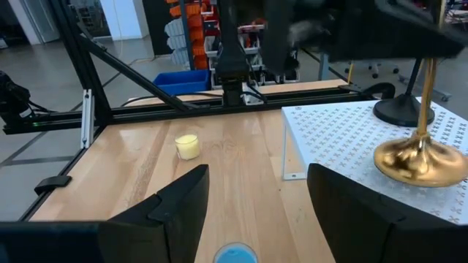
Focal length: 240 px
Query: Assuming x increases rightward, does the black holder seen at [397, 110] have a smaller x-coordinate than the image's centre pixel?
Result: no
Query: To tow the black holder seen at [397, 110] toward the nearer side edge of the picture, do you pull it right?
Result: yes
